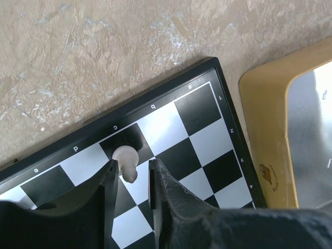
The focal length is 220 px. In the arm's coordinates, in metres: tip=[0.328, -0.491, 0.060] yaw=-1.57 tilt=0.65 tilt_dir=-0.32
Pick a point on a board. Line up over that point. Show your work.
Board: at (194, 106)
Going straight down, the gripper lands at: (136, 164)
Offset right in the image ≈ 0.050 m
Offset up in the image ≈ 0.035 m
Image right, in the arm's axes = (cos(yaw), sin(yaw)) = (cos(-1.57), sin(-1.57)) = (0.001, -1.000)
Image up, in the arm's axes = (-sin(yaw), cos(yaw)) = (1.000, 0.001)
Move = offset right × image right + offset up × image up = 0.050 × (0.001, -1.000) + 0.035 × (1.000, 0.001) = (0.035, -0.050) m
New position = tip + move = (0.328, -0.491) + (0.035, -0.050) = (0.363, -0.541) m
Distance to move = √(0.035² + (-0.050)²) = 0.061 m
Lined up already (within 0.02 m)? 0.061 ≥ 0.02, so no
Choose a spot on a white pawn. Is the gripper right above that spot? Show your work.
White pawn: at (126, 158)
Going straight down, the gripper lands at: (136, 164)
Offset right in the image ≈ -0.006 m
Offset up in the image ≈ 0.002 m
Image right, in the arm's axes = (cos(yaw), sin(yaw)) = (cos(-1.57), sin(-1.57)) = (0.001, -1.000)
Image up, in the arm's axes = (-sin(yaw), cos(yaw)) = (1.000, 0.001)
Move = offset right × image right + offset up × image up = -0.006 × (0.001, -1.000) + 0.002 × (1.000, 0.001) = (0.002, 0.006) m
New position = tip + move = (0.328, -0.491) + (0.002, 0.006) = (0.330, -0.485) m
Distance to move = √(0.002² + 0.006²) = 0.006 m
Lined up (within 0.02 m)? 0.006 < 0.02, so yes
